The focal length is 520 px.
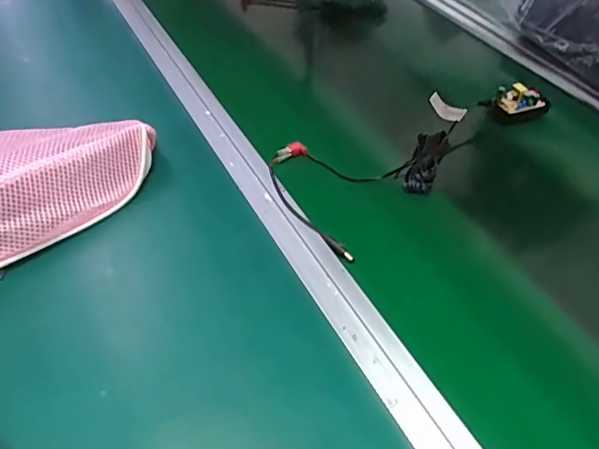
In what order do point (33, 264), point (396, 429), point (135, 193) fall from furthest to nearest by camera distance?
point (135, 193), point (33, 264), point (396, 429)

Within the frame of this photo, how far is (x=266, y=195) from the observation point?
1.740 ft

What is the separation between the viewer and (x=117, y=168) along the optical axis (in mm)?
498

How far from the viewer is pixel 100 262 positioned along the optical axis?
0.458 meters

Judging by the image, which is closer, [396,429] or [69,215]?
[396,429]

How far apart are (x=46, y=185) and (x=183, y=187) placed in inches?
4.80

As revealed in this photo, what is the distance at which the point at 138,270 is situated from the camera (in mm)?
454

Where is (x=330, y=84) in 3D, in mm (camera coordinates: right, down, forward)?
(79, -360, 1338)

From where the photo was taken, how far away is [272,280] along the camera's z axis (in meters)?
0.436

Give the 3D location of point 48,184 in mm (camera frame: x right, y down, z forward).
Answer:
(-220, -35, 458)

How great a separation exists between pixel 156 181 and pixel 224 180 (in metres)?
0.086

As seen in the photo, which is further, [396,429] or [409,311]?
[409,311]

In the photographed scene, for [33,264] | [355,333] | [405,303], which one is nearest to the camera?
[355,333]

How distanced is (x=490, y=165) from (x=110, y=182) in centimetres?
94.0

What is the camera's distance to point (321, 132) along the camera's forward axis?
1.420 meters

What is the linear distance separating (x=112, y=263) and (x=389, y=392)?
0.258 metres

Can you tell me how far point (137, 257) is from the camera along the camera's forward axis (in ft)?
1.520

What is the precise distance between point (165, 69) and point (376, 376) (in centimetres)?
58.7

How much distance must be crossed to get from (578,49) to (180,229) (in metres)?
0.551

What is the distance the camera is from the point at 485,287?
1.165 meters

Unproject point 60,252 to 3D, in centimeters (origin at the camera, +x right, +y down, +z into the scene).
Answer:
(-21.4, 2.5, 46.7)

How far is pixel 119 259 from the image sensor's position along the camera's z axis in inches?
18.10

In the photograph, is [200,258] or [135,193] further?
[135,193]
